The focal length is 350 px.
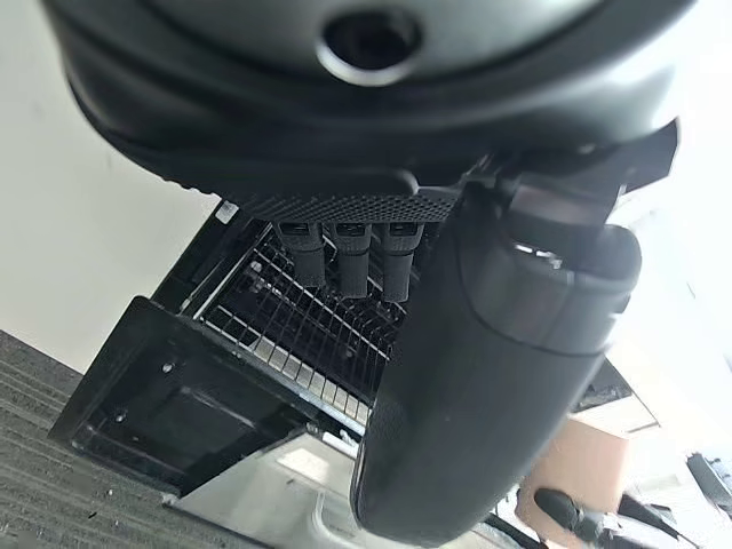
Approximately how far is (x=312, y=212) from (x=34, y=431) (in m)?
0.770

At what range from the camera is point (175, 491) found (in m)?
0.354

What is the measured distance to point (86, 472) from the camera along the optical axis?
1.878 ft

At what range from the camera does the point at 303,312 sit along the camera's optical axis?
0.526 meters

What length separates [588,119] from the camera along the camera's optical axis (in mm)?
47

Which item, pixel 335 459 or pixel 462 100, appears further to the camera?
pixel 335 459

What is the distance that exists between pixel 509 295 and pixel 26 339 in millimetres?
825

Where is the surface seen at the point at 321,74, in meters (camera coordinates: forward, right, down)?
(0.046, -0.008, -0.028)

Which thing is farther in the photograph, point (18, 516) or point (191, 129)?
point (18, 516)

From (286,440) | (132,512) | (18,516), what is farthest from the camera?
(132,512)

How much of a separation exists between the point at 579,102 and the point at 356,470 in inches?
4.28

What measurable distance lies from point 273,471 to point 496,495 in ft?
0.919

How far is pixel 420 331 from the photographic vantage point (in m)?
0.069

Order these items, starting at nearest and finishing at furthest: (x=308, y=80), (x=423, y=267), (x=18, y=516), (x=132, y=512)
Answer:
(x=308, y=80), (x=423, y=267), (x=18, y=516), (x=132, y=512)

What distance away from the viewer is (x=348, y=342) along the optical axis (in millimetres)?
568

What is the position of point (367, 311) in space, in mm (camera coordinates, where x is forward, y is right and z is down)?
(547, -24, 37)

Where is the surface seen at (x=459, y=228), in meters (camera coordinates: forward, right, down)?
(0.061, 0.013, -0.010)

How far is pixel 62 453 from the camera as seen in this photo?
565mm

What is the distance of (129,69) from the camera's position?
45 millimetres

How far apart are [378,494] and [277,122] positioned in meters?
0.091

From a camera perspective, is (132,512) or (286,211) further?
(132,512)

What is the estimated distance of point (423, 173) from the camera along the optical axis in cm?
6.1
